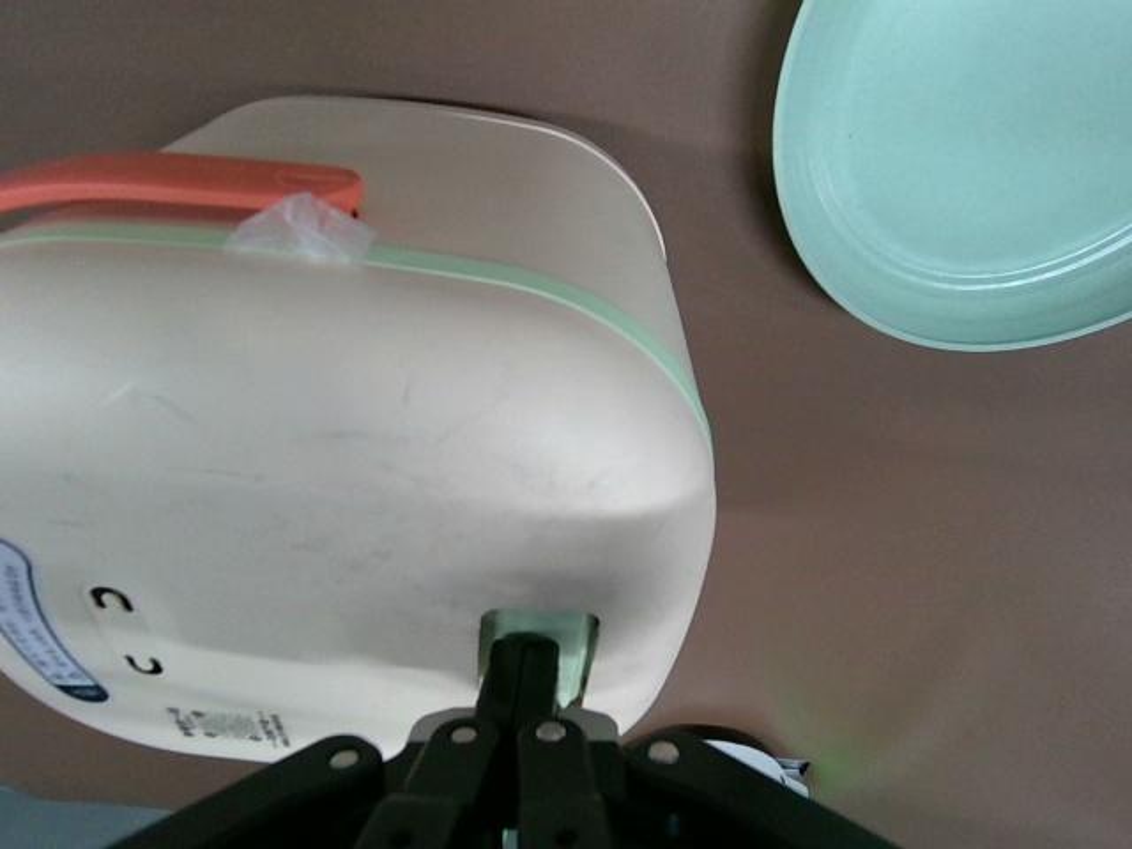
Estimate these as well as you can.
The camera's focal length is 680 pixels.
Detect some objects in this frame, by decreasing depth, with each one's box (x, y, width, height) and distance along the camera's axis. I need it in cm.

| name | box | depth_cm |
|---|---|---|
| light green plate | [775, 0, 357, 350] | 25.7 |
| red plastic handle utensil | [0, 152, 363, 60] | 13.3 |
| white plastic container | [0, 97, 715, 664] | 12.8 |

